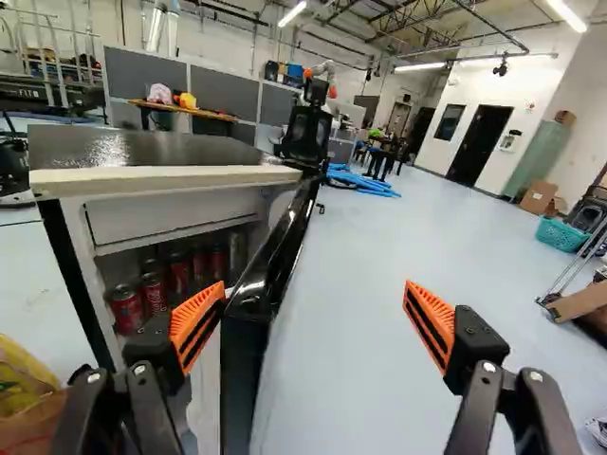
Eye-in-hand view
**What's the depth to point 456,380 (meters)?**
The depth is 0.114 meters.

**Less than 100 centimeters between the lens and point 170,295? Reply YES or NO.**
YES

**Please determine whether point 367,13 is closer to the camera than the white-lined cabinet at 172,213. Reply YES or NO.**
NO

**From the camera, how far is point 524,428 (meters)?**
About 0.094 meters.

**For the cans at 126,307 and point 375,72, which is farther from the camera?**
Point 375,72 is the more distant one.

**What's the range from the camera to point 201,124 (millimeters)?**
The camera is 2871 millimeters from point 201,124.

